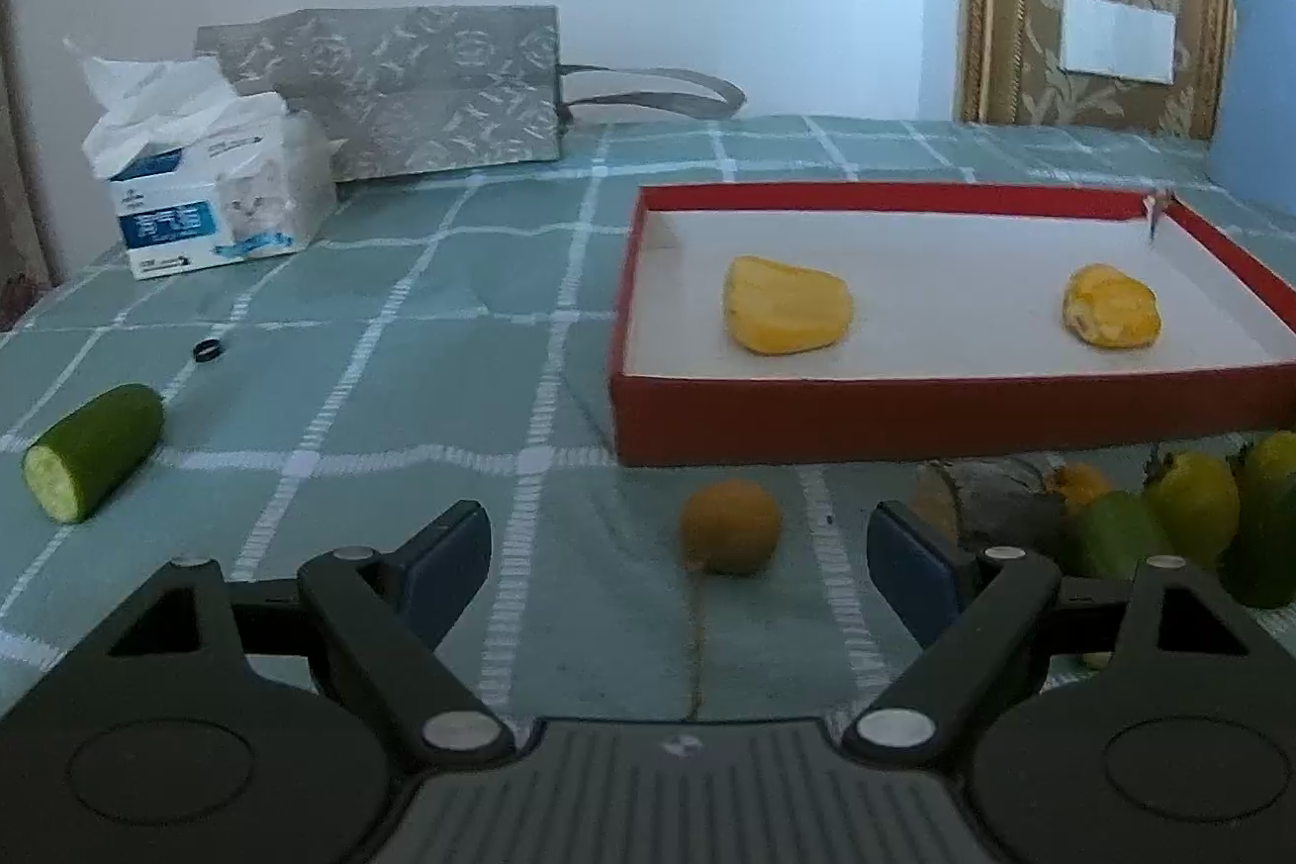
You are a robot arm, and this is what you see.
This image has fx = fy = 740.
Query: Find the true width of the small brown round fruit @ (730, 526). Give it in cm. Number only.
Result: 3
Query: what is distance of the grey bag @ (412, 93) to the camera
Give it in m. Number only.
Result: 0.50
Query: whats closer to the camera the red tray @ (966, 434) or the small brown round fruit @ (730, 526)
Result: small brown round fruit
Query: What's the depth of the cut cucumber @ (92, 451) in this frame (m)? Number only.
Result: 0.20
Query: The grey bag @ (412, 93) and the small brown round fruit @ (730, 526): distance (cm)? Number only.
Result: 44
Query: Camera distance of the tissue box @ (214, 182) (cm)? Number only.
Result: 37
